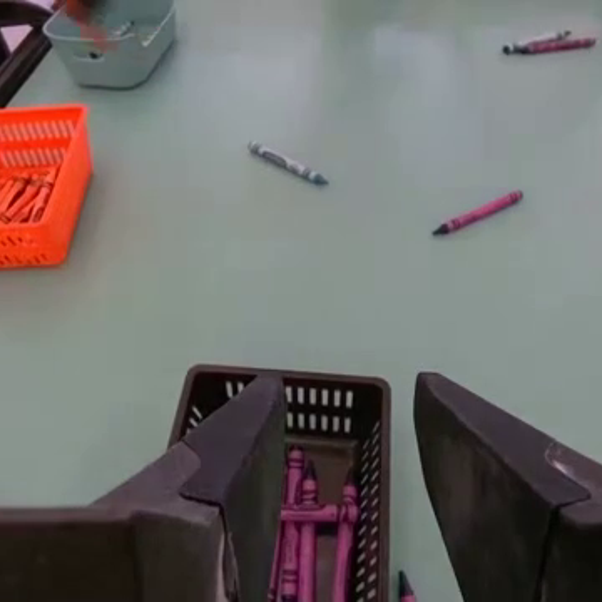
Does the purple crayon @ <504, 201> lie to the left of the gripper? (Y/N)
Answer: N
If the black basket @ <336, 403> were picked up and set down at the purple crayon @ <504, 201>, which way would it have moved across the image: left or right?
Answer: right
Considering only the image's vertical axis, to reach the purple crayon @ <504, 201>, which way does the black basket @ <336, 403> need to move?
Answer: up
With the black basket @ <336, 403> as the destination, does the purple crayon @ <504, 201> travel closer to the camera or farther from the camera?
Answer: closer
